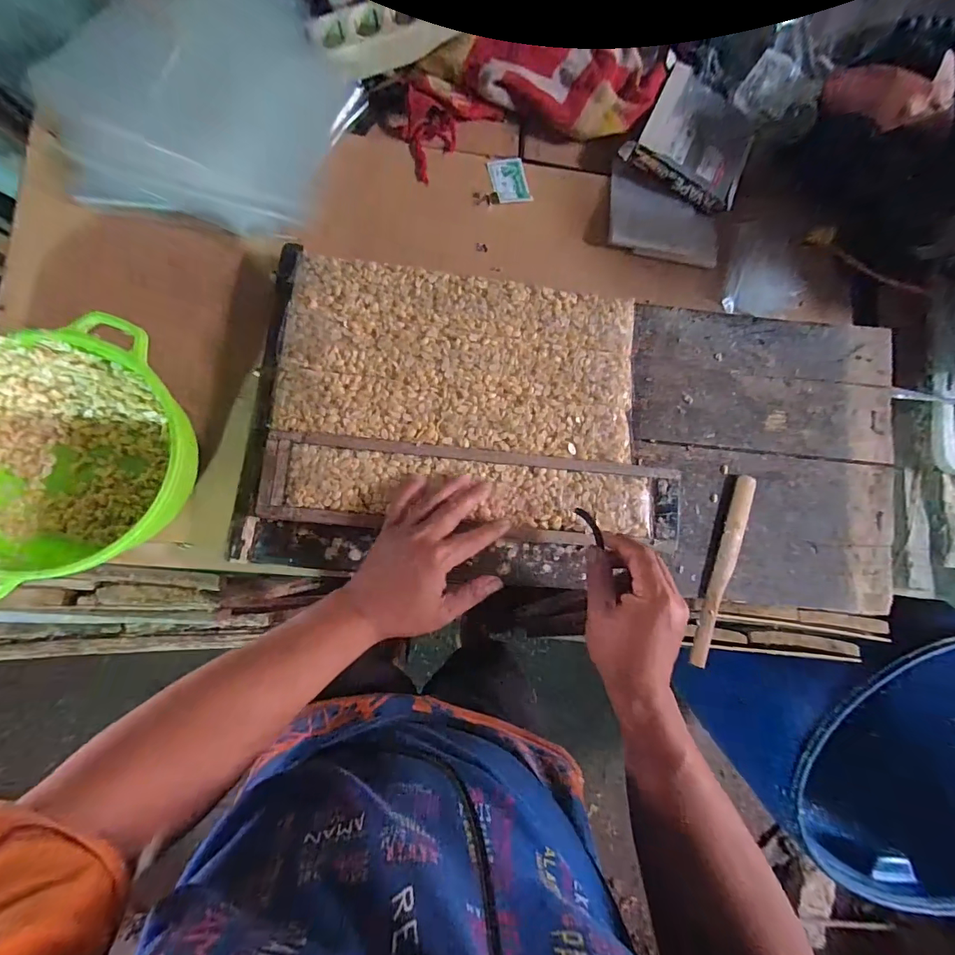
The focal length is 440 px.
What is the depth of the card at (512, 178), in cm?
56.3
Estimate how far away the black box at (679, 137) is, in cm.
57.2
